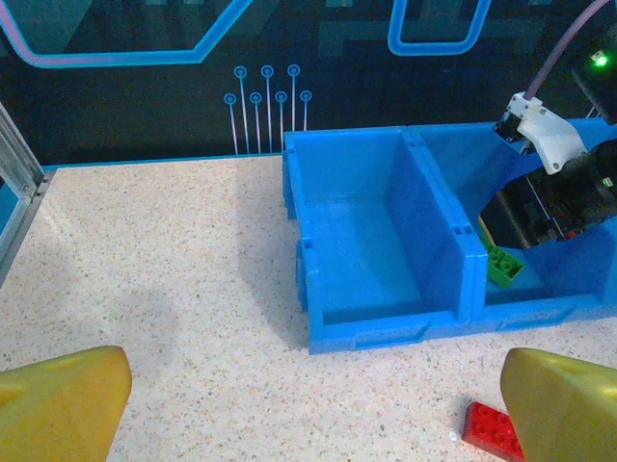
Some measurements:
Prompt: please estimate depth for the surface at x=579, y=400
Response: 6.7 centimeters

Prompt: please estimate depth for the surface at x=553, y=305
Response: 36.6 centimeters

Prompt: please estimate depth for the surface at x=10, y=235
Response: 48.0 centimeters

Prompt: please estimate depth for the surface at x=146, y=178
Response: 54.7 centimeters

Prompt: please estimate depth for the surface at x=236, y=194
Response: 53.1 centimeters

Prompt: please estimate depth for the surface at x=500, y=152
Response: 49.1 centimeters

